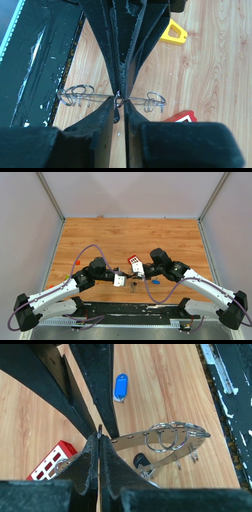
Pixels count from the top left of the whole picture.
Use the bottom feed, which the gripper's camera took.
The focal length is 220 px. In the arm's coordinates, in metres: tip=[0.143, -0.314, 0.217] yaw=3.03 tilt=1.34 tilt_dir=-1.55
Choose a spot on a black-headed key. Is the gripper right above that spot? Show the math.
Black-headed key: pixel (140, 460)
Spot straight below the gripper: (171, 477)
Gap right in the image ≈ -0.042 m
Gap up in the image ≈ 0.027 m
Image right, in the arm's axes = (cos(yaw), sin(yaw)) = (cos(3.03), sin(3.03)) = (-0.994, 0.111)
Image up, in the arm's axes = (-sin(yaw), cos(yaw)) = (-0.111, -0.994)
Move = gap right * image right + gap up * image up = -0.042 * (-0.994, 0.111) + 0.027 * (-0.111, -0.994) = (0.039, -0.032) m
Goal = tip + move = (0.143, -0.314) + (0.039, -0.032) = (0.182, -0.346) m
Distance to move = sqrt(0.039^2 + (-0.032)^2) = 0.050 m
Lined up (within 0.02 m)? 0.050 >= 0.02, so no
